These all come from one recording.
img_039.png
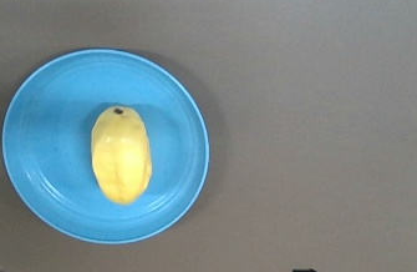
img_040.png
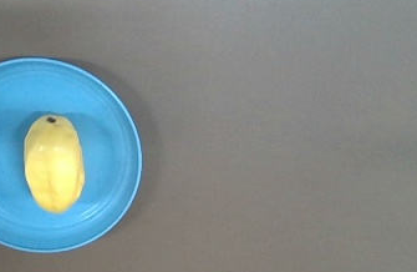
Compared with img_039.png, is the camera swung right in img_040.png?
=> yes
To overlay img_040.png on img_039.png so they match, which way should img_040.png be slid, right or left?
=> right
